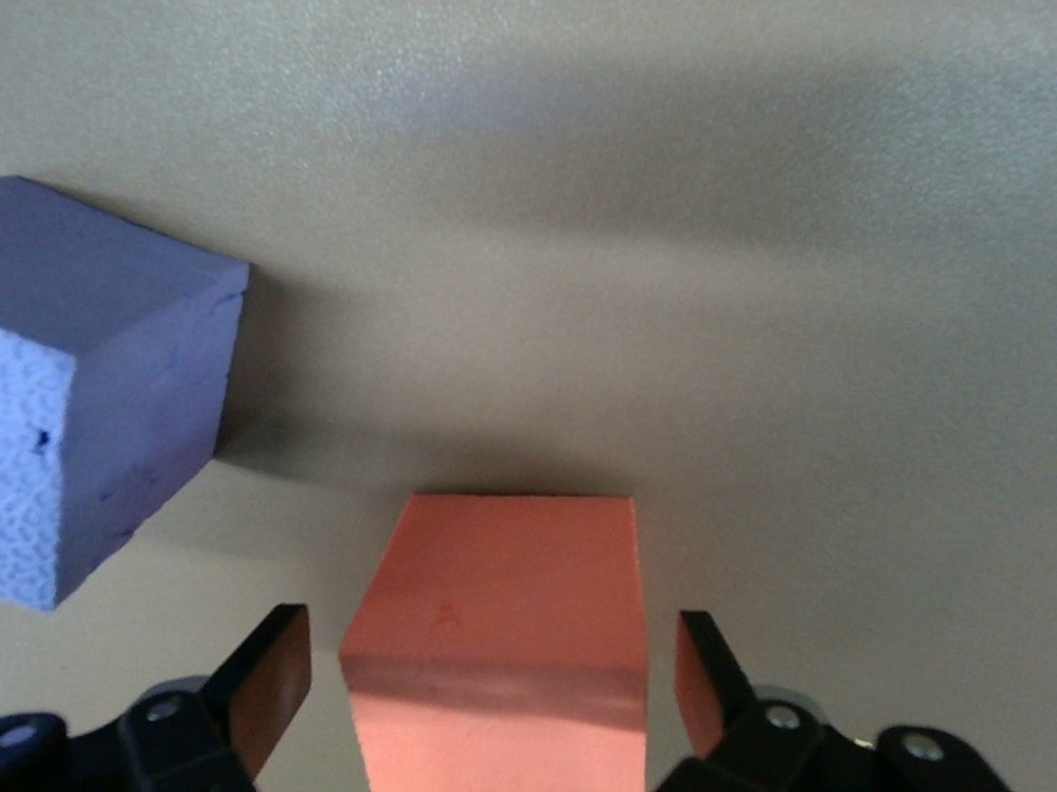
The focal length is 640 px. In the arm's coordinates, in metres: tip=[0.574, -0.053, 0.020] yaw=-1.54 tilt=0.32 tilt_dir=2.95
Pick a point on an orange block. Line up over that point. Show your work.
Orange block: at (494, 611)
Going straight down, the gripper lands at: (493, 644)
Gap right in the image ≈ 0.004 m
Gap up in the image ≈ 0.027 m
Image right, in the arm's axes = (cos(yaw), sin(yaw)) = (cos(-1.54), sin(-1.54)) = (0.031, -1.000)
Image up, in the arm's axes = (-sin(yaw), cos(yaw)) = (1.000, 0.031)
Move = gap right × image right + gap up × image up = 0.004 × (0.031, -1.000) + 0.027 × (1.000, 0.031) = (0.027, -0.003) m
Goal = tip + move = (0.574, -0.053) + (0.027, -0.003) = (0.601, -0.056) m
Distance to move = √(0.027² + (-0.003)²) = 0.027 m
Lined up to begin with (within 0.02 m)? 0.027 ≥ 0.02, so no
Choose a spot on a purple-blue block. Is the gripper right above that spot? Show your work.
Purple-blue block: at (101, 429)
Going straight down, the gripper lands at: (493, 644)
Gap right in the image ≈ -0.064 m
Gap up in the image ≈ 0.073 m
Image right, in the arm's axes = (cos(yaw), sin(yaw)) = (cos(-1.54), sin(-1.54)) = (0.031, -1.000)
Image up, in the arm's axes = (-sin(yaw), cos(yaw)) = (1.000, 0.031)
Move = gap right × image right + gap up × image up = -0.064 × (0.031, -1.000) + 0.073 × (1.000, 0.031) = (0.071, 0.066) m
Goal = tip + move = (0.574, -0.053) + (0.071, 0.066) = (0.645, 0.013) m
Distance to move = √(0.071² + 0.066²) = 0.097 m
Lined up (within 0.02 m)? 0.097 ≥ 0.02, so no
